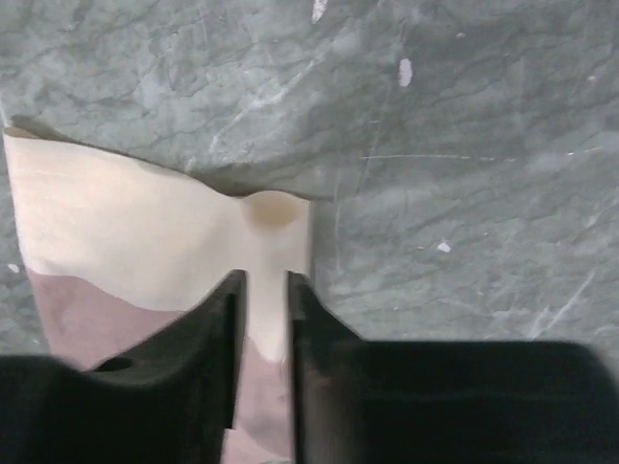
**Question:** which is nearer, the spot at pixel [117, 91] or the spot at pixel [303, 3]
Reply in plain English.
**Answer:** Should be the spot at pixel [303, 3].

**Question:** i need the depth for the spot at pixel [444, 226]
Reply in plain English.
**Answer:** 6.6 in or so.

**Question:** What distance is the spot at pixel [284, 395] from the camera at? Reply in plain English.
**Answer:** Approximately 9.9 in.

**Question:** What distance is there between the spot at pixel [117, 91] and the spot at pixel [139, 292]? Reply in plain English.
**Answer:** roughly 4.0 in

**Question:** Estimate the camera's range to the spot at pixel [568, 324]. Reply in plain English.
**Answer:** Estimated at 7.2 in.

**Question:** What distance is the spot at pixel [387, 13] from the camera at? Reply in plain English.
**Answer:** Depth: 5.0 in.

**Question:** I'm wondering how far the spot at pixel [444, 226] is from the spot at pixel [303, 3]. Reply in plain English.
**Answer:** It's about 3.5 in.

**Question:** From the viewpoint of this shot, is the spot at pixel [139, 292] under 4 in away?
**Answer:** No

